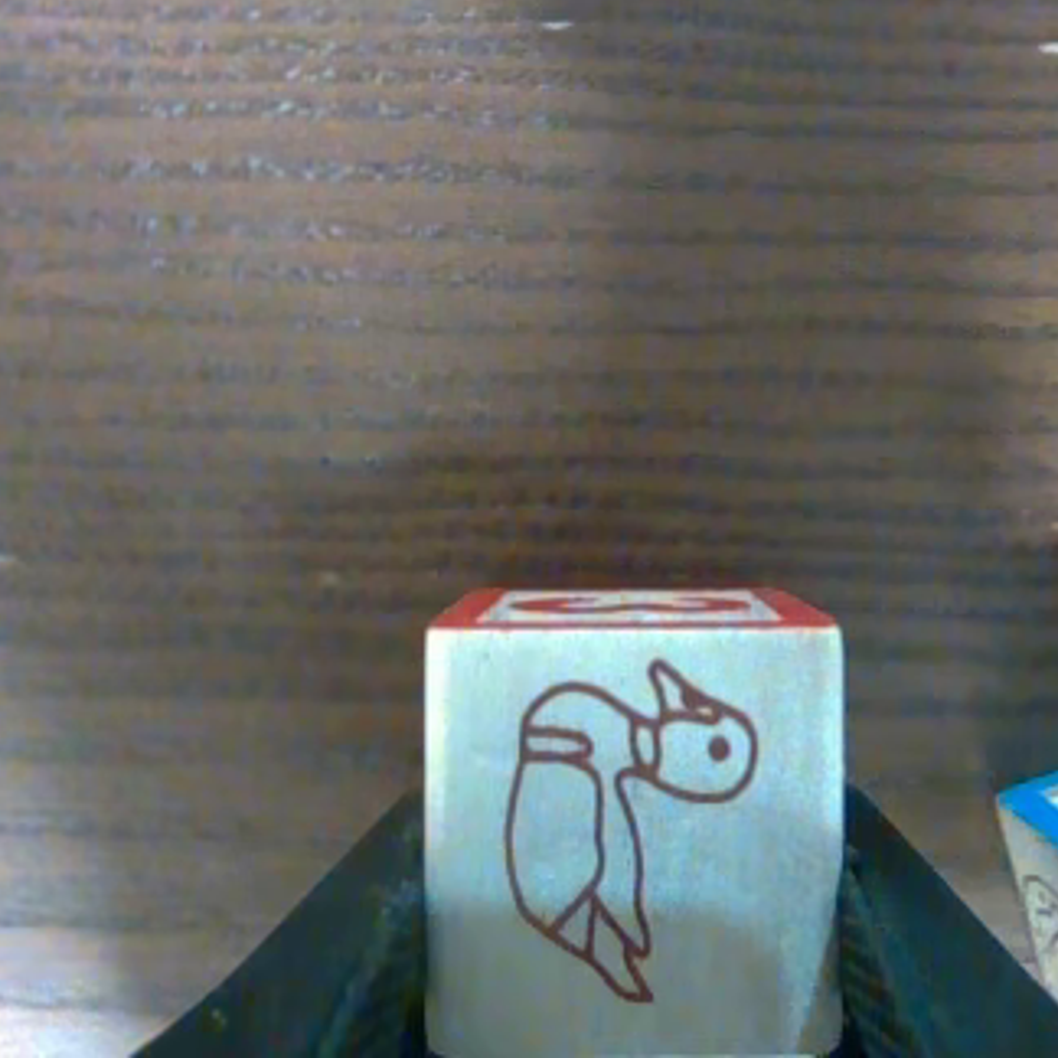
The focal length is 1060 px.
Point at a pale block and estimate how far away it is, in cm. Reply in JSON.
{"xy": [631, 710], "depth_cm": 7.6}
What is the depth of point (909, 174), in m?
0.107
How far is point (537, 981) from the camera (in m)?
0.076
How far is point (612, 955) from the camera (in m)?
0.076
